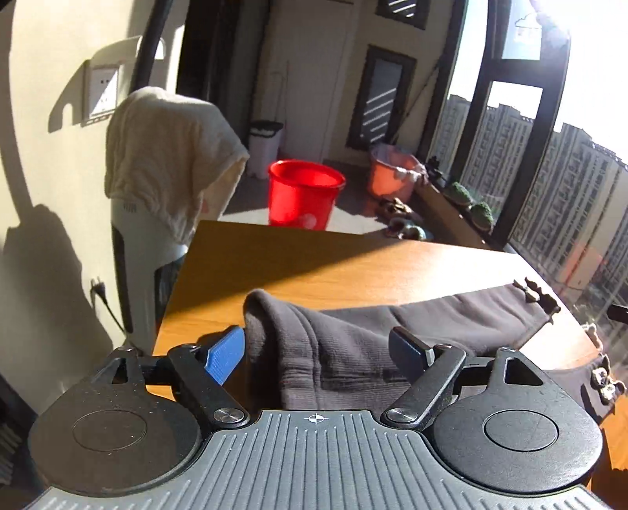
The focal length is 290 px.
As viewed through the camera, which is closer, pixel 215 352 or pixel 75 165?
pixel 215 352

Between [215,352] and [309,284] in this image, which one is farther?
[309,284]

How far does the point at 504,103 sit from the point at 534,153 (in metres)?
0.54

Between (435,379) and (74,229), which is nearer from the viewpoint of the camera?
(435,379)

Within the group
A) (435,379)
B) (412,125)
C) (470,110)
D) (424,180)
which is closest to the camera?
(435,379)

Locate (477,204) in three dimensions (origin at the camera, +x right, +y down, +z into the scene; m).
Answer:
(0.979, -0.330, 1.557)

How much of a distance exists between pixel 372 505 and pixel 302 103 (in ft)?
8.29

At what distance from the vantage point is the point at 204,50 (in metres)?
1.20

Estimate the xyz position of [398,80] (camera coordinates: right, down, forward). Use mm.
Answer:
(725, -1542, 2125)

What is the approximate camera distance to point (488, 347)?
0.898ft

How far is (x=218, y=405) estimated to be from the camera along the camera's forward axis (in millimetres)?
64

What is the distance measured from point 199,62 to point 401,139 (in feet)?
6.04

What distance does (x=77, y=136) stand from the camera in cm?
34.8

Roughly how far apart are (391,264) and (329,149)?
227.8 centimetres

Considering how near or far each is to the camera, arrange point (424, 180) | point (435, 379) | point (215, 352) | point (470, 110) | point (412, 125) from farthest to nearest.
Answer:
point (412, 125), point (424, 180), point (470, 110), point (215, 352), point (435, 379)

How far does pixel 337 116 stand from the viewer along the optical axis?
90.55 inches

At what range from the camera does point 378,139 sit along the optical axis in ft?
8.00

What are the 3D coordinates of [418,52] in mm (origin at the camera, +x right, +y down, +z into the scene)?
(902, -1795, 1964)

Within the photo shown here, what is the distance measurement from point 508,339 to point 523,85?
66.28 inches

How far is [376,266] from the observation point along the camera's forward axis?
38.8 cm

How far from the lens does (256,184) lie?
1920 millimetres

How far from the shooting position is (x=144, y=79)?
28.5 cm

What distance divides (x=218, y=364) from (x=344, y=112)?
8.382 ft
